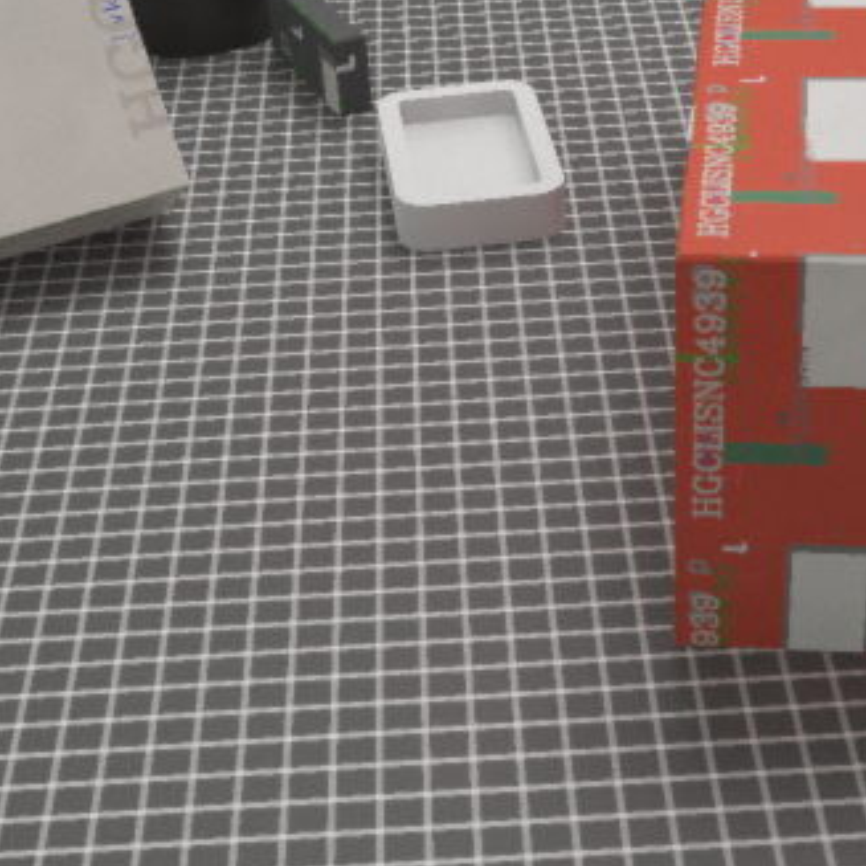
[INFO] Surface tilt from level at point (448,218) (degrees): 89
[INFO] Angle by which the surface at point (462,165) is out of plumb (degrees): 90
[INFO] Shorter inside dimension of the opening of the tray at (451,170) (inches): 1.4
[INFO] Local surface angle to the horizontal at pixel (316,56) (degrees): 90
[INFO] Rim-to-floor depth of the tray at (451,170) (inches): 0.3
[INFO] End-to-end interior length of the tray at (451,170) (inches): 2.4
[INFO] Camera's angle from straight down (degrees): 56
